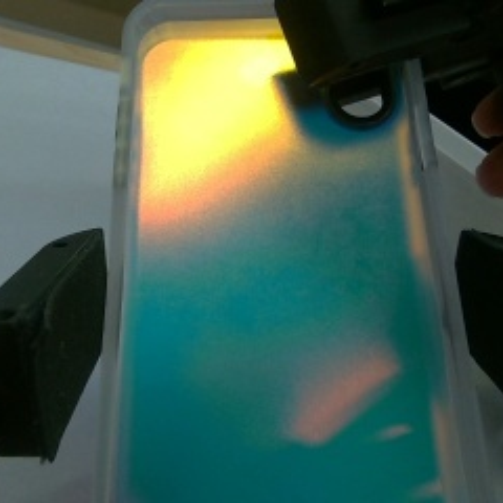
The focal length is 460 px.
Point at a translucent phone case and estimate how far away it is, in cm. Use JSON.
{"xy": [277, 353], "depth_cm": 8.1}
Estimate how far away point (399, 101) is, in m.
0.102
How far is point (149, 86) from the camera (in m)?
0.110
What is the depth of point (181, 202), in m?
0.095
